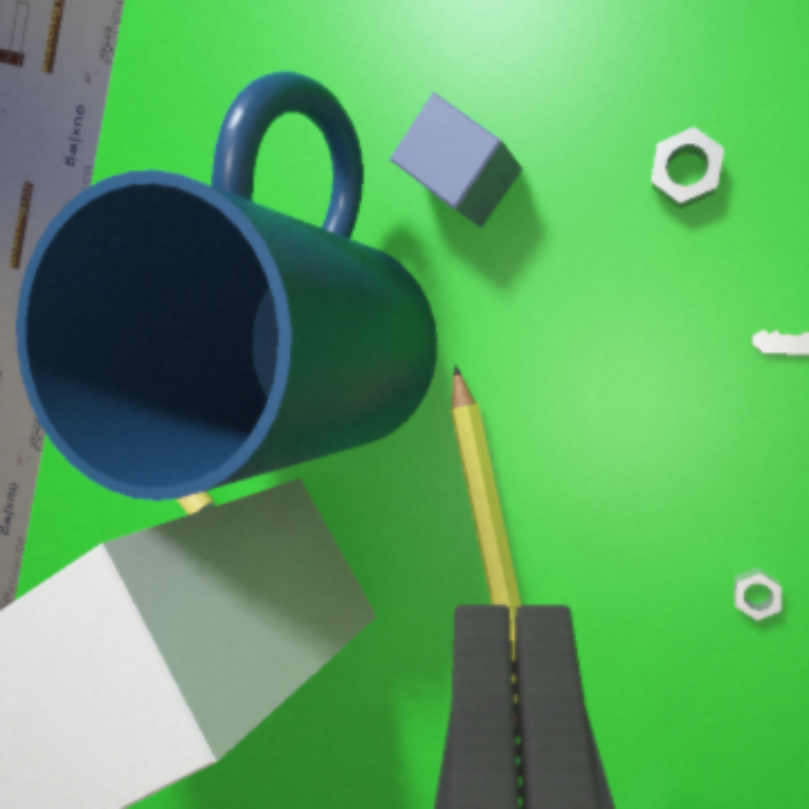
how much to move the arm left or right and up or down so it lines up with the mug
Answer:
left by 3.9 inches, up by 0.3 inches
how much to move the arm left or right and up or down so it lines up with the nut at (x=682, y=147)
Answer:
right by 2.2 inches, up by 2.3 inches
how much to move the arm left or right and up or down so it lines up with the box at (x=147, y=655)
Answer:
left by 3.4 inches, down by 1.6 inches
